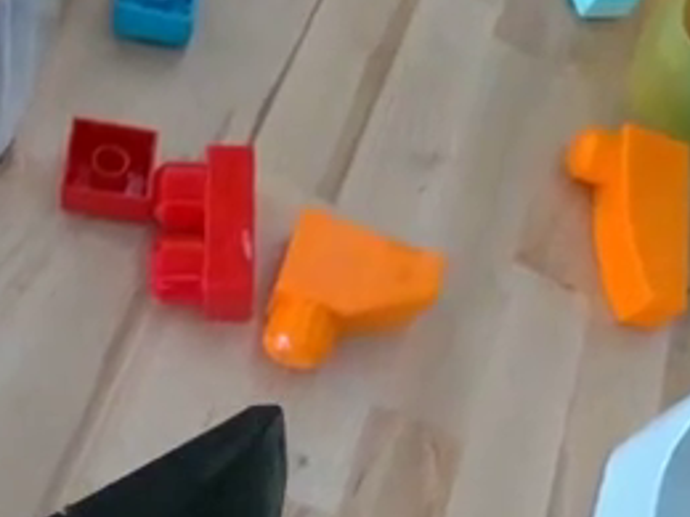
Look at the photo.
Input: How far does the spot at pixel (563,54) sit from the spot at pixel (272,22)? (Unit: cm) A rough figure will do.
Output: 16 cm
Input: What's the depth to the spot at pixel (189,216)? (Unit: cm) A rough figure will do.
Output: 35 cm
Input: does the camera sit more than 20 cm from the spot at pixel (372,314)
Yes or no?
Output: yes
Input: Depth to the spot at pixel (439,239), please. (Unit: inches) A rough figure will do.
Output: 16 in
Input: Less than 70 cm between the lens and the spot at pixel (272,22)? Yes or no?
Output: yes
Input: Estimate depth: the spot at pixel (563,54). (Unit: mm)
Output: 466 mm
